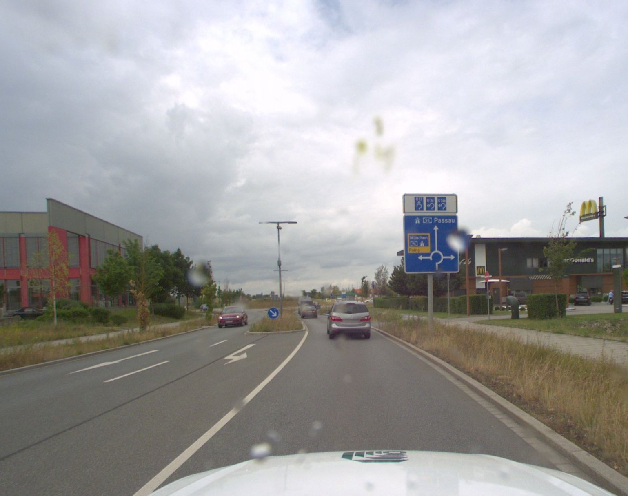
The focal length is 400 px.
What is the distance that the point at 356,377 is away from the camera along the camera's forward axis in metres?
7.83

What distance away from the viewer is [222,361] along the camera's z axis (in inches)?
434

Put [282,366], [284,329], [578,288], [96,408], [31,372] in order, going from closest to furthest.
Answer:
[96,408] < [282,366] < [31,372] < [284,329] < [578,288]

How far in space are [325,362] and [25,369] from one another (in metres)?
8.42

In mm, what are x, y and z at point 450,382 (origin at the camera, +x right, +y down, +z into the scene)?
(2539, 2450, 6822)

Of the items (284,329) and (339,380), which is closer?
(339,380)

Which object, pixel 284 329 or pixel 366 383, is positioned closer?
pixel 366 383

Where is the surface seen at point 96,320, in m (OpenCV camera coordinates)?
(-17.16, 5.95, 34.21)

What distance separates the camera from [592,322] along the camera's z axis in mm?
16400

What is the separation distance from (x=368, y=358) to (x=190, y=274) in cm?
5316

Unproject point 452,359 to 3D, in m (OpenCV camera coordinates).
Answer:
(3.28, 2.56, 8.71)

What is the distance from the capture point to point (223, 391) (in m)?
7.09

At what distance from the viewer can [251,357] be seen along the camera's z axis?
11.5m

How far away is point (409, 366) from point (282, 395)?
363cm

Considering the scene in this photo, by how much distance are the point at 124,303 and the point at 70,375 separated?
51077 mm

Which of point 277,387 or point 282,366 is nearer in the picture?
point 277,387

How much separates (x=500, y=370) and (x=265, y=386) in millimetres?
4460

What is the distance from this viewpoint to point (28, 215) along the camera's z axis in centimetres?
4839

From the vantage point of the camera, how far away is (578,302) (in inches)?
1681

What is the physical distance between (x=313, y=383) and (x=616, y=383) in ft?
16.5

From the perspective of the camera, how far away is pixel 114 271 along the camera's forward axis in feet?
119

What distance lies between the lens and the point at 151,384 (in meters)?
8.28

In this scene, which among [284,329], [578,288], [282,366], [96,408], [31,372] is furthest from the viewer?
[578,288]
